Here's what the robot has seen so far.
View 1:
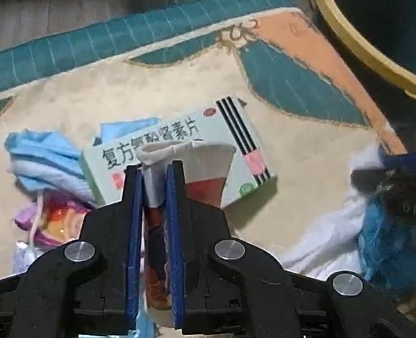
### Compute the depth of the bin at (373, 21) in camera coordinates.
Roughly 20.7 inches

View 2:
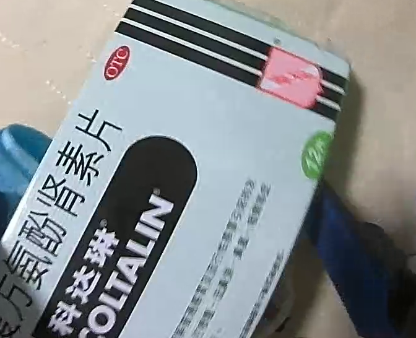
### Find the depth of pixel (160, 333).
Roughly 3.6 inches

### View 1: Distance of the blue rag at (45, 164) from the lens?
Roughly 9.7 inches

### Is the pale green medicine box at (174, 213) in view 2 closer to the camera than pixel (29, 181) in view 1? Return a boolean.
True

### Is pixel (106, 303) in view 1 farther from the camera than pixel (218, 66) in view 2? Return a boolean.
False

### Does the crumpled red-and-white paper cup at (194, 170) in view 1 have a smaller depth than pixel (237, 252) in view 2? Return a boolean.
False

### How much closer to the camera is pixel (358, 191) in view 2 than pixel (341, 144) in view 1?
7.3 inches

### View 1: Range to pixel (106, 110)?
Roughly 12.0 inches

